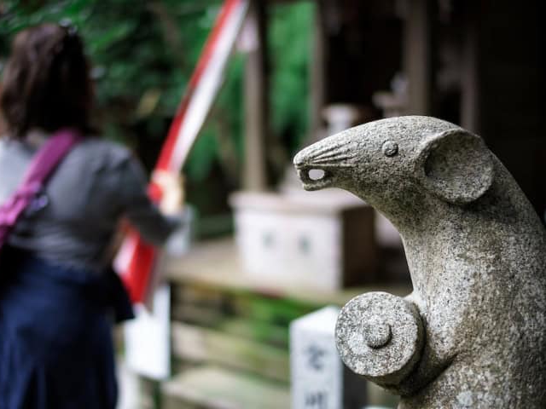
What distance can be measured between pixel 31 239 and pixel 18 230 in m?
0.05

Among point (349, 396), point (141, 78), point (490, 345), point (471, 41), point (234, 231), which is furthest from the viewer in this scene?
point (234, 231)

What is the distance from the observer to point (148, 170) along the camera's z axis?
5.65 m

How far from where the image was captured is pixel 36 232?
1760mm

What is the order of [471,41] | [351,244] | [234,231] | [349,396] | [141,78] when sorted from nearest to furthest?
1. [349,396]
2. [471,41]
3. [351,244]
4. [141,78]
5. [234,231]

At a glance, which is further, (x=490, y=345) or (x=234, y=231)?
(x=234, y=231)

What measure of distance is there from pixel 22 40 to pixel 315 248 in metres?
1.97

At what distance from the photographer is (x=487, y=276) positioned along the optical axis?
1070mm

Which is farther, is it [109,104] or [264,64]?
[109,104]

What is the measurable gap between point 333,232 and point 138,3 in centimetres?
155

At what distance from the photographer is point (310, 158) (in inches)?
43.7

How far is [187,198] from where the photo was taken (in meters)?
6.13

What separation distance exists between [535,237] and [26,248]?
4.54ft

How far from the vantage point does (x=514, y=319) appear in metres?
1.06

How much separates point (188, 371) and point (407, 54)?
2165 millimetres

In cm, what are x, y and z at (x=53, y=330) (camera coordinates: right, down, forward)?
(-64, 37, 175)

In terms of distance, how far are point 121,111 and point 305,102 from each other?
191cm

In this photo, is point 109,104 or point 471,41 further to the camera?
point 109,104

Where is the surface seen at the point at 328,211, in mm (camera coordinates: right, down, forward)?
(295, 39, 3187)

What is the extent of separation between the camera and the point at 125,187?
1.85 meters

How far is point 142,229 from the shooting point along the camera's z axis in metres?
2.03

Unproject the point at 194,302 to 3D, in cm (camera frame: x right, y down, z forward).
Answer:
(-50, 63, 382)

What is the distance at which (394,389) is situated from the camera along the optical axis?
44.6 inches
